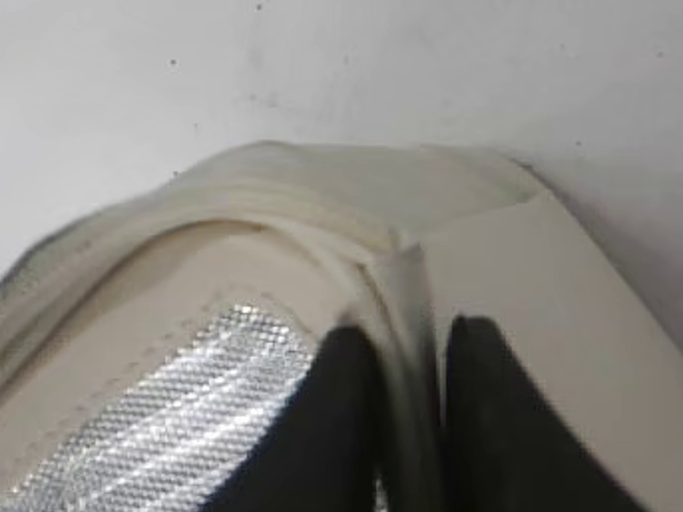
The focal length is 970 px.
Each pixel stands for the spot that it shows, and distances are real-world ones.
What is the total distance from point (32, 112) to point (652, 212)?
195mm

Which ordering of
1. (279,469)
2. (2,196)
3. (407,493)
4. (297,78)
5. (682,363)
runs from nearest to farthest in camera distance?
(279,469)
(407,493)
(682,363)
(297,78)
(2,196)

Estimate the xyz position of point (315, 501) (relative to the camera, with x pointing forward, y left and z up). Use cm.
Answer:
(8.2, 0.2, -2.0)

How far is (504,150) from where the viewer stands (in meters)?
0.240

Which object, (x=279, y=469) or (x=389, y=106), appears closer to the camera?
(x=279, y=469)

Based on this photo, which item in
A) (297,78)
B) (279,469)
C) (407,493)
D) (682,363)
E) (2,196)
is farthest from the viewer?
(2,196)

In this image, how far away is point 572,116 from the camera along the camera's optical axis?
0.231m

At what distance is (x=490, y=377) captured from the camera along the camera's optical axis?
3.97 inches

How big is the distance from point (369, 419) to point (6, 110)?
0.253 metres

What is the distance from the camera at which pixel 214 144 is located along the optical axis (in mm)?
282

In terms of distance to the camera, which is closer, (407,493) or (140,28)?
(407,493)

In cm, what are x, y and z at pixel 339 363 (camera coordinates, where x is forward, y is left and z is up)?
(10.6, 0.0, -1.1)

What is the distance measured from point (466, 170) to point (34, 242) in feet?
0.503

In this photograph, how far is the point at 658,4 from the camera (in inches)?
8.61

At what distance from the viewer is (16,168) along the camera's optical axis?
0.320 m

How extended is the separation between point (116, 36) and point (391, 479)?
8.60 inches

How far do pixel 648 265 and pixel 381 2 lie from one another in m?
0.096

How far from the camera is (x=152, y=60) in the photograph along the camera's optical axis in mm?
290

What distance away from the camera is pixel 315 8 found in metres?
0.262

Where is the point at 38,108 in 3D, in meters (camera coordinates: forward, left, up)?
(0.313, 0.094, 0.046)

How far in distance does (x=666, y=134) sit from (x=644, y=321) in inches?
1.73

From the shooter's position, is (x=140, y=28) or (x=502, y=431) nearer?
(x=502, y=431)

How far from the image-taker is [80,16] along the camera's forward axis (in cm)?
30.1
